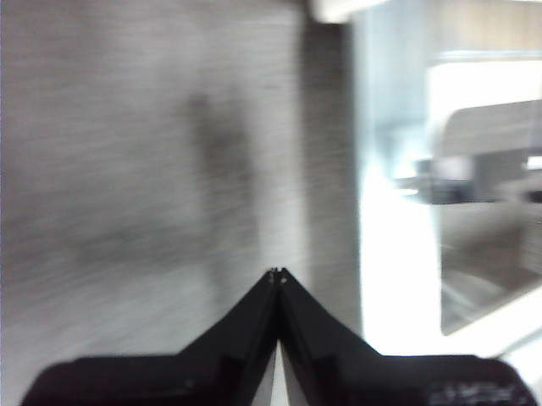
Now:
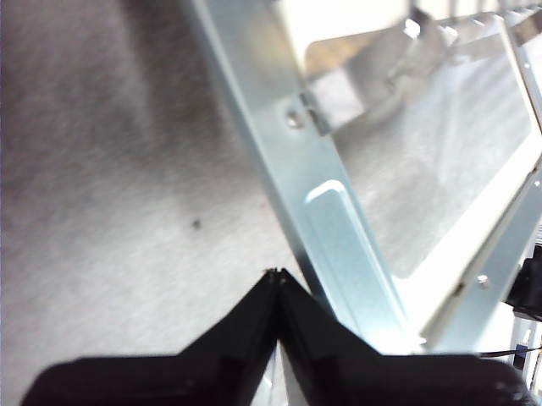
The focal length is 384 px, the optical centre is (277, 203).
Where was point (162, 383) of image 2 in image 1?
on the gripper
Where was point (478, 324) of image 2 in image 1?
out of view
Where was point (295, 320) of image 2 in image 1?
on the gripper
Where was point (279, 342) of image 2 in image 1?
on the gripper
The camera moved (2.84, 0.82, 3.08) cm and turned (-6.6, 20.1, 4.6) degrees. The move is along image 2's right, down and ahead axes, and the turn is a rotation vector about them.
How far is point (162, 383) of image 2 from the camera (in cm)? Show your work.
In image 1: it moves with the camera, so can't triangulate
Depth ≈ 5.3 cm
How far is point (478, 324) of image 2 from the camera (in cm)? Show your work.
In image 1: out of view, so can't triangulate
Depth ≈ 24.4 cm
